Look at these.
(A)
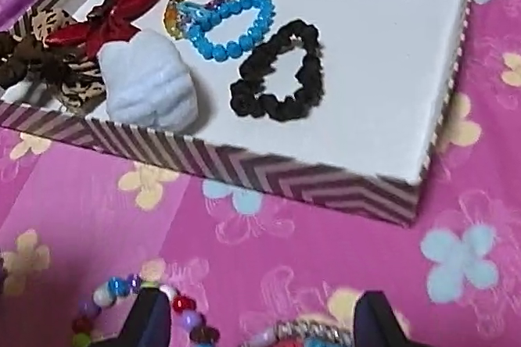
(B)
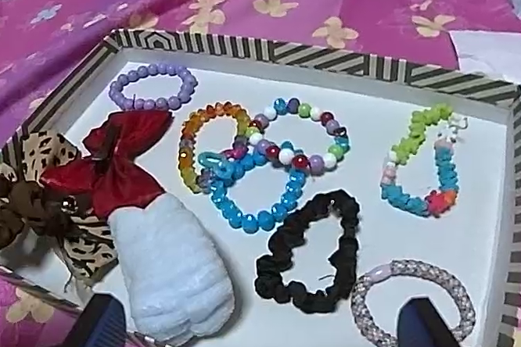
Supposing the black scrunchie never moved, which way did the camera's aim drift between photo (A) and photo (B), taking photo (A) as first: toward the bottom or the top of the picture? the top
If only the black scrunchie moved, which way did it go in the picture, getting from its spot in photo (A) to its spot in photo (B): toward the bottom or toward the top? toward the bottom
